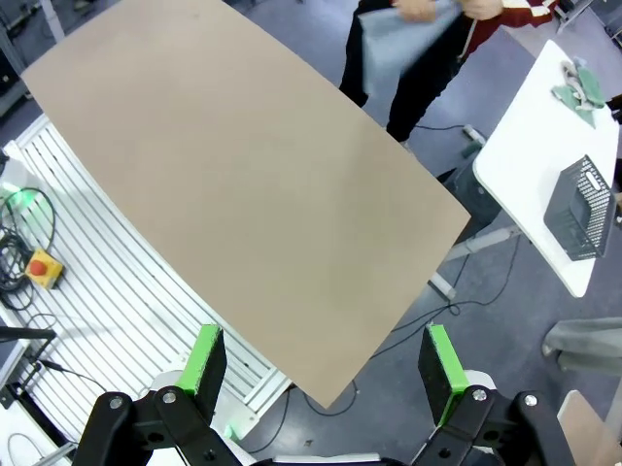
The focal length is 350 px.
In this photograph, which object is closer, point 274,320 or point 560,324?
point 274,320

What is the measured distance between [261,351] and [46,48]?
2.391 m

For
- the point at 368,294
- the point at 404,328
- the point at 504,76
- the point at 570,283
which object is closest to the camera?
the point at 368,294

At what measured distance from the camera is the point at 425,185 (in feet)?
2.789

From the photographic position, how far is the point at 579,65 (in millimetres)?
1198

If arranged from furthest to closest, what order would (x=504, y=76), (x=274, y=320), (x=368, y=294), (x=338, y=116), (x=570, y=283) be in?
1. (x=504, y=76)
2. (x=570, y=283)
3. (x=338, y=116)
4. (x=368, y=294)
5. (x=274, y=320)

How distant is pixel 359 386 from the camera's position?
1565mm

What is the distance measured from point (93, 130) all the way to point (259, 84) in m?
0.424

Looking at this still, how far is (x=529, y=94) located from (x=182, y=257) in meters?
1.303

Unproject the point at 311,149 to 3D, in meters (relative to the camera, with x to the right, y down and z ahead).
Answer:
(-0.003, -0.210, 0.802)

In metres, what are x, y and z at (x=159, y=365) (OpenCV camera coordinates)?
(-0.362, 0.300, 0.742)

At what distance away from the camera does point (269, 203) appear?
749mm

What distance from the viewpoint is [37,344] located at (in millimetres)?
670

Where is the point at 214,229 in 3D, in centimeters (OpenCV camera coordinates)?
(-20.4, -2.0, 70.9)

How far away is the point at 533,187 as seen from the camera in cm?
95.5

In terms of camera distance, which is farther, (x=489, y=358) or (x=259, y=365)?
(x=489, y=358)

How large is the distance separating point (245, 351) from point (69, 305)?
46.6cm

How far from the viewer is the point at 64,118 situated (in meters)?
0.682

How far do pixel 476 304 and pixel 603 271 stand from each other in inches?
59.92

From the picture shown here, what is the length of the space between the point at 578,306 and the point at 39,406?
9.790 feet

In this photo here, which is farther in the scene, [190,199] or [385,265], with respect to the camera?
[385,265]

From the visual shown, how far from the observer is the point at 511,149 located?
0.973 metres

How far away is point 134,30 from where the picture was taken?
781 millimetres
